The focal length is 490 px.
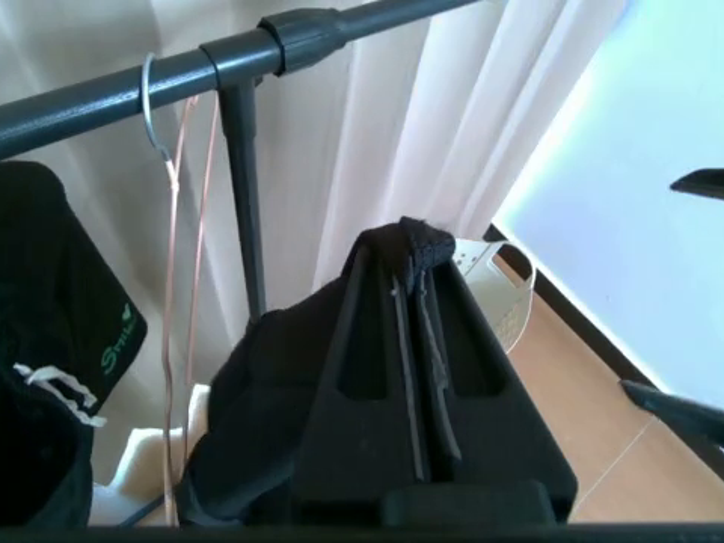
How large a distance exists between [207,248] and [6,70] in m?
0.346

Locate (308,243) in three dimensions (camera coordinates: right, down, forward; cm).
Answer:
(-10.2, -5.4, 94.8)

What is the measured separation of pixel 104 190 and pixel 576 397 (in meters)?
1.367

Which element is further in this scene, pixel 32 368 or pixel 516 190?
pixel 516 190

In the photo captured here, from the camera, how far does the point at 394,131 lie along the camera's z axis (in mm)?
850

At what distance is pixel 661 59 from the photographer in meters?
1.024

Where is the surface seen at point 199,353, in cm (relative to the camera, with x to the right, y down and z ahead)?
(-34.6, 17.5, 106.0)

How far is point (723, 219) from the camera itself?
1.077 m

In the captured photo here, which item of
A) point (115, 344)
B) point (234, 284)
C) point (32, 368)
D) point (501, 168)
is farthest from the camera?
point (501, 168)

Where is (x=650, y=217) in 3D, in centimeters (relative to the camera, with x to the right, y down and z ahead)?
(71.4, -13.3, 121.0)

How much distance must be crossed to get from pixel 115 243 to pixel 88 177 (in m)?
0.137

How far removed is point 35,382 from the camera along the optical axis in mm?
379

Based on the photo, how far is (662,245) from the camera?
3.998 ft

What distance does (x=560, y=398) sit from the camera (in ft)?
4.751

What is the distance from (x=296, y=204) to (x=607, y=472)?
3.744 feet

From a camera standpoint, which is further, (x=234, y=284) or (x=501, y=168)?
(x=501, y=168)

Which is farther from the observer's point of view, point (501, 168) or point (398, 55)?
point (501, 168)

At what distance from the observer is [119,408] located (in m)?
1.034

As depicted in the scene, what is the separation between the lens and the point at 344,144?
0.773 metres

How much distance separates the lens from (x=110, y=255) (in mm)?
688

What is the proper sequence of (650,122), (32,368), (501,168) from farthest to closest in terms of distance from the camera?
(501,168) → (650,122) → (32,368)

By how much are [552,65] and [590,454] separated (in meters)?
1.029

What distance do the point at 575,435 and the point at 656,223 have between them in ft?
2.042
